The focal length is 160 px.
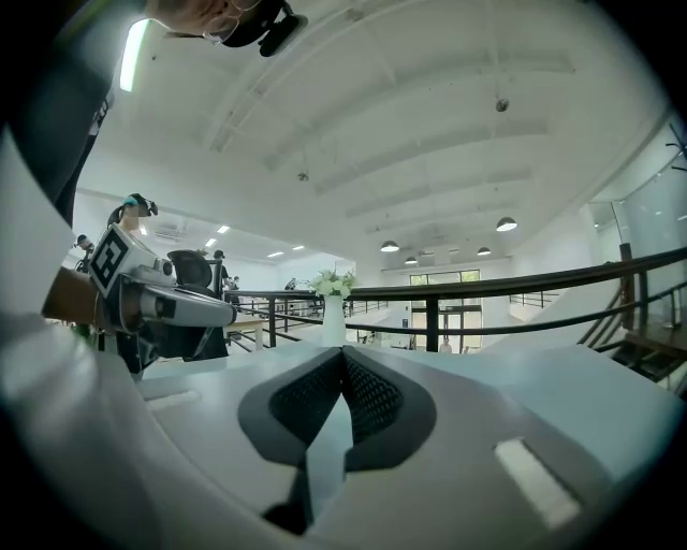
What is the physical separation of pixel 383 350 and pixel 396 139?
3634 millimetres

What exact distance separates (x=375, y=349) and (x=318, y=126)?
3332mm

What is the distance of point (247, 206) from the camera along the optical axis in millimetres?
2927

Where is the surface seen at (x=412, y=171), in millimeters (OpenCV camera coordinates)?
(1685, -2396, 3468)

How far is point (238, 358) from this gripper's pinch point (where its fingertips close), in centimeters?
62.2

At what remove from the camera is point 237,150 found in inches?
97.19

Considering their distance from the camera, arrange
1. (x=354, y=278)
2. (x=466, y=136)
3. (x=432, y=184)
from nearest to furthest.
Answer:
(x=354, y=278) → (x=466, y=136) → (x=432, y=184)

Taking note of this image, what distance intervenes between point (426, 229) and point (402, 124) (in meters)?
4.163

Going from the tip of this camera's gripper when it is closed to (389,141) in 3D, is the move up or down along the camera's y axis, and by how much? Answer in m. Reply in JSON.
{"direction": "up", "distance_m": 2.602}

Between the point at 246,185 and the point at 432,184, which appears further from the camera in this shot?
the point at 432,184

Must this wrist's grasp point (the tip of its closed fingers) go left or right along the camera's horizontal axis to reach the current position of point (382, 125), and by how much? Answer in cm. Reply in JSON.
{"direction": "right", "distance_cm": 70.8}

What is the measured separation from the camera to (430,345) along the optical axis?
72.5 centimetres

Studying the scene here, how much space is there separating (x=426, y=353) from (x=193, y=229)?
6865 millimetres

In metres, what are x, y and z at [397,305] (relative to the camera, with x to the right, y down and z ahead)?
(2.431, 1.644, 7.061)

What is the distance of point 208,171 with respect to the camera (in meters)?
2.196

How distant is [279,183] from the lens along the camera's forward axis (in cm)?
340.9

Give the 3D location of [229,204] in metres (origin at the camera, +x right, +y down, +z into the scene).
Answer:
(-2.187, -1.233, 2.617)

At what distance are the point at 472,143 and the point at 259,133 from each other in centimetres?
418.6

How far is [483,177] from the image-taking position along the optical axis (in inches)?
123.45

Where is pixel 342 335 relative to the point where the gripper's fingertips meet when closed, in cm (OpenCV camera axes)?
(0.4, 19.4, 47.4)

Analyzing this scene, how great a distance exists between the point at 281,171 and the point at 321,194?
130.6cm

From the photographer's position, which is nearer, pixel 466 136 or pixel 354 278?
pixel 354 278

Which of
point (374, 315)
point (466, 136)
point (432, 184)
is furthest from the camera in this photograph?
point (374, 315)

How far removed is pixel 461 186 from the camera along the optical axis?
139.14 inches

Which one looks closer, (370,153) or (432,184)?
(370,153)

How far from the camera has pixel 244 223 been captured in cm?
291.0

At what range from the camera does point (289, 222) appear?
378.2 centimetres
